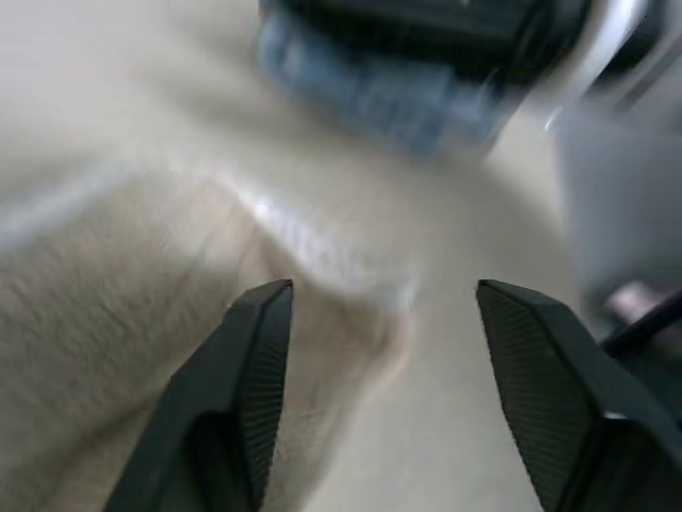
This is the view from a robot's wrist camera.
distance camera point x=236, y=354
Approximately 6.7 centimeters

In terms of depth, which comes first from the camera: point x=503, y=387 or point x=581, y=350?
Point x=581, y=350

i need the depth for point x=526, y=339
Approximately 7.6 centimeters

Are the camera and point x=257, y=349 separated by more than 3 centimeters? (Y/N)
Y

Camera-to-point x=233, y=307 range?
Approximately 8.0 centimeters

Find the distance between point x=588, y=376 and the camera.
Approximately 6.1 centimeters

